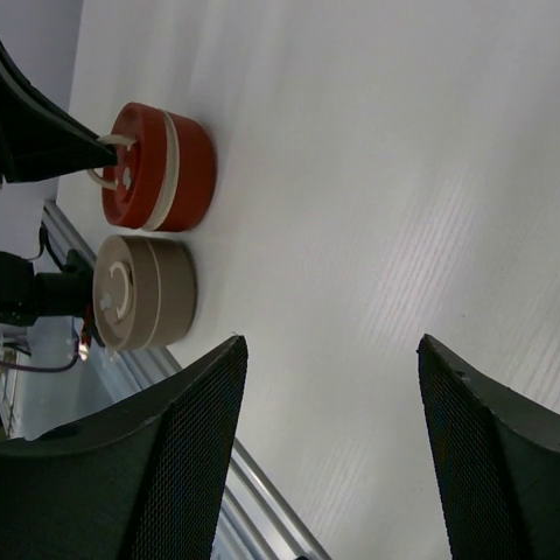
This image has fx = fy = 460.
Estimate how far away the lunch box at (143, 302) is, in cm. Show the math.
True size ~ 10.8 cm
Endpoints: (141, 348), (148, 237)
Apparent size = sqrt((148 - 141)**2 + (348 - 237)**2) = 111 px
Distance from the camera = focal length * true size / apparent size = 460 * 10.8 / 111 = 44.8 cm
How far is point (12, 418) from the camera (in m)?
1.008
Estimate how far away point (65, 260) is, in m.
0.750
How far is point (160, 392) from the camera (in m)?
0.096
